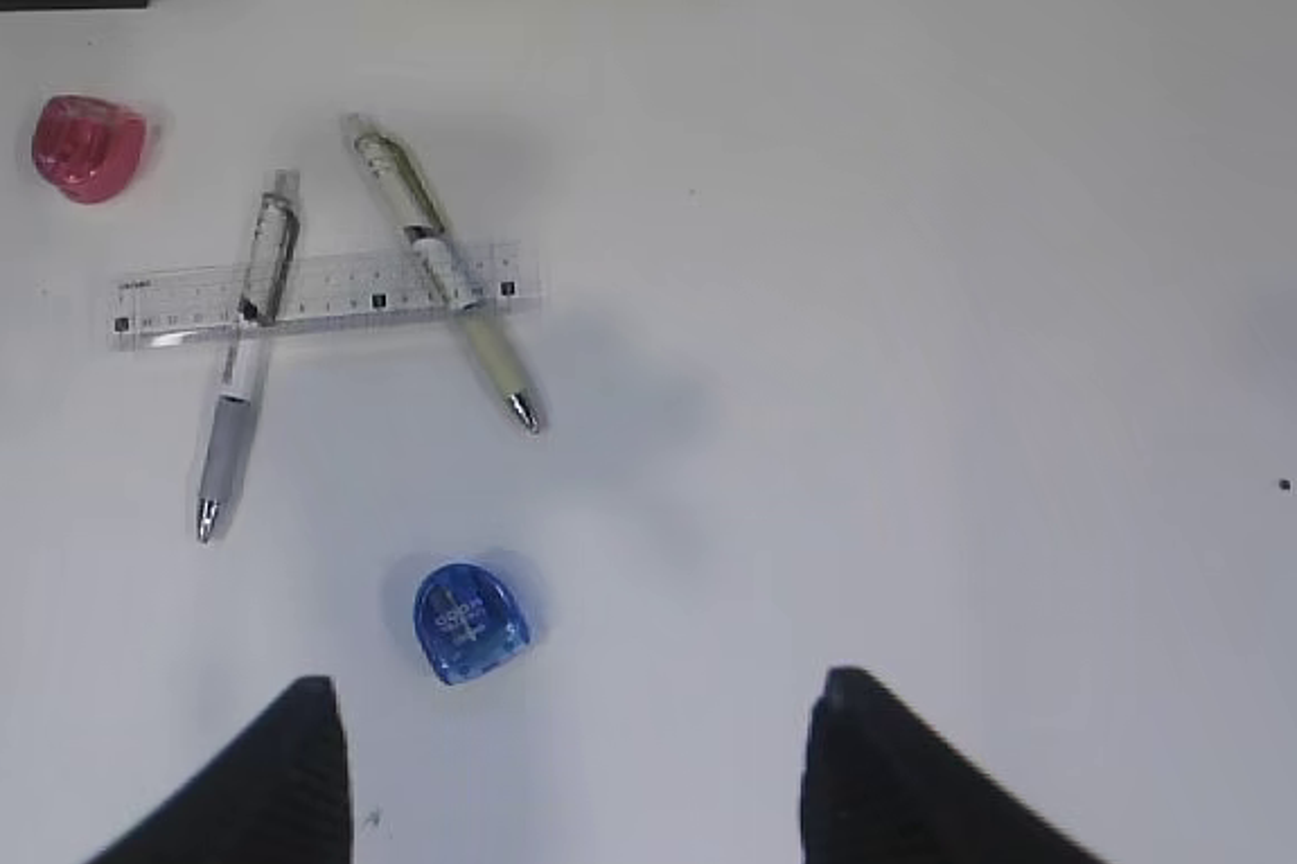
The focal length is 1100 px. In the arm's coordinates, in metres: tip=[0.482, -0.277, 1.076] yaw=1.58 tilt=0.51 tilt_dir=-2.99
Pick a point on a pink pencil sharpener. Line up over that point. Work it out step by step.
Pink pencil sharpener: pixel (86, 136)
Going straight down, the gripper lands at: (616, 600)
Gap right in the picture ≈ -0.204 m
Gap up in the picture ≈ 0.182 m
Picture right, in the arm's axes = (cos(yaw), sin(yaw)) = (cos(1.58), sin(1.58)) = (-0.009, 1.000)
Picture up, in the arm's axes = (-sin(yaw), cos(yaw)) = (-1.000, -0.009)
Move = gap right * picture right + gap up * picture up = -0.204 * (-0.009, 1.000) + 0.182 * (-1.000, -0.009) = (-0.180, -0.206) m
Goal = tip + move = (0.482, -0.277) + (-0.180, -0.206) = (0.302, -0.483) m
Length of the move = sqrt((-0.180)^2 + (-0.206)^2) = 0.274 m
Lined up to begin with (within 0.02 m)? 0.274 >= 0.02, so no
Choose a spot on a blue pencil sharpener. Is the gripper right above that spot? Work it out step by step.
Blue pencil sharpener: pixel (472, 628)
Going straight down, the gripper lands at: (616, 600)
Gap right in the picture ≈ -0.051 m
Gap up in the picture ≈ -0.009 m
Picture right, in the arm's axes = (cos(yaw), sin(yaw)) = (cos(1.58), sin(1.58)) = (-0.009, 1.000)
Picture up, in the arm's axes = (-sin(yaw), cos(yaw)) = (-1.000, -0.009)
Move = gap right * picture right + gap up * picture up = -0.051 * (-0.009, 1.000) + (-0.009) * (-1.000, -0.009) = (0.009, -0.051) m
Goal = tip + move = (0.482, -0.277) + (0.009, -0.051) = (0.491, -0.328) m
Length of the move = sqrt(0.009^2 + (-0.051)^2) = 0.052 m
Lined up (within 0.02 m)? 0.052 >= 0.02, so no
